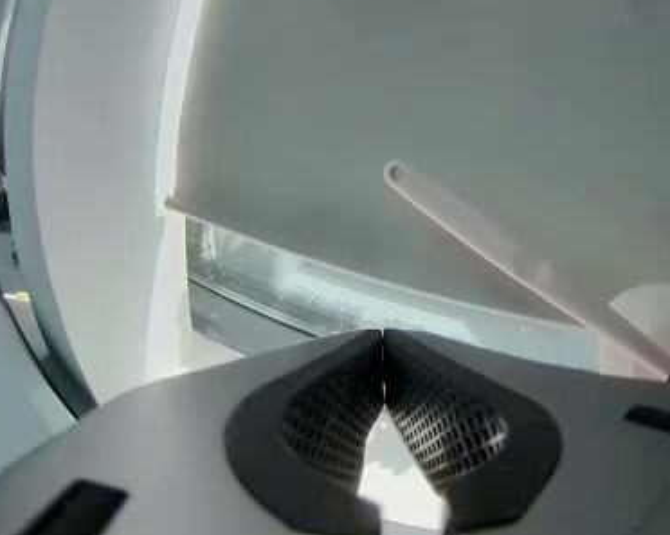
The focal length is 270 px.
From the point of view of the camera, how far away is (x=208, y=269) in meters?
0.71

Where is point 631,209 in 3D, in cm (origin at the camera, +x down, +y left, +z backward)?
(-3.4, -25.7, -15.2)

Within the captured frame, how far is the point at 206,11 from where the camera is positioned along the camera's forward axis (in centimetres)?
22.8

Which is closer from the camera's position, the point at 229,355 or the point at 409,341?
the point at 409,341

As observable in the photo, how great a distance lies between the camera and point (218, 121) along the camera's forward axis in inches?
10.86

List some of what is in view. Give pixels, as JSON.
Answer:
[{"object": "handle", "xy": [501, 249]}]

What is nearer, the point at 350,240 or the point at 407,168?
the point at 407,168

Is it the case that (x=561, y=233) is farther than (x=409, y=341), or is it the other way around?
(x=561, y=233)

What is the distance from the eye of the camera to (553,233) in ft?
0.62

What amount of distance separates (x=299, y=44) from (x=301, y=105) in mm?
62

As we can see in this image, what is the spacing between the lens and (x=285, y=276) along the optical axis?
2.477 feet

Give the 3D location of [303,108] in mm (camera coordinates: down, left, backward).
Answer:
(-149, 35, -232)

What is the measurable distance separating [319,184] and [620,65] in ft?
0.98

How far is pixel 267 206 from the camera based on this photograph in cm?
28.8

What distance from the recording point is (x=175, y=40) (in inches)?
9.76

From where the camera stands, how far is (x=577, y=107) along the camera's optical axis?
13.9cm

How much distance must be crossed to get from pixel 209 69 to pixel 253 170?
138 mm

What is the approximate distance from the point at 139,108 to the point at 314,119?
9.07 inches
